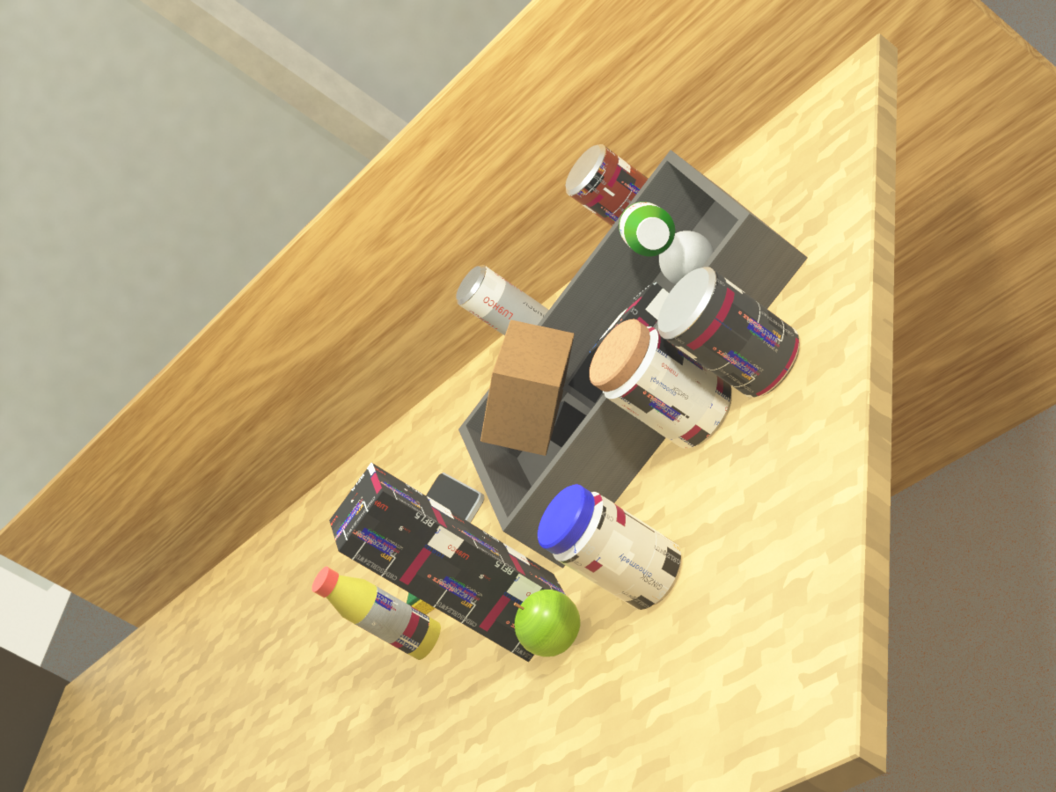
[INFO] depth to the box at x=437, y=556 (m): 1.53
[INFO] depth reading for the jar at x=610, y=546 (m): 1.42
[INFO] the bottle at x=378, y=612 depth value (m): 1.76
[INFO] depth order the surface at x=254, y=257 vs the surface at x=727, y=302 - farther: surface at x=254, y=257
[INFO] distance the bottle at x=378, y=612 to the jar at x=610, y=546 (m): 0.42
[INFO] depth at the surface at x=211, y=742 (m): 2.18
